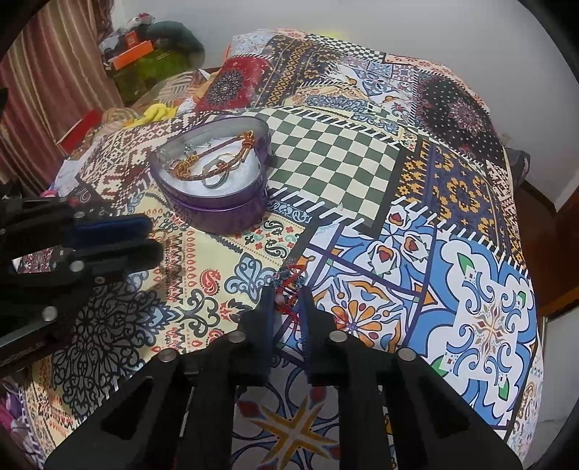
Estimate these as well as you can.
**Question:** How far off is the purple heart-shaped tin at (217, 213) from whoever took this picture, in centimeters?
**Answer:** 12.8cm.

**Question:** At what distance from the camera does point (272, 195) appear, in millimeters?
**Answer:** 164mm.

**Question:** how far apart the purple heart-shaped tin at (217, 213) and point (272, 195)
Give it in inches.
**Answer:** 2.0in.

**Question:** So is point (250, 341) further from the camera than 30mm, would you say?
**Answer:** Yes.

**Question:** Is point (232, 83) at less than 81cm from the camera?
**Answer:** Yes.

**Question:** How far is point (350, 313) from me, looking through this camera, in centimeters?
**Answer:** 11.4cm.

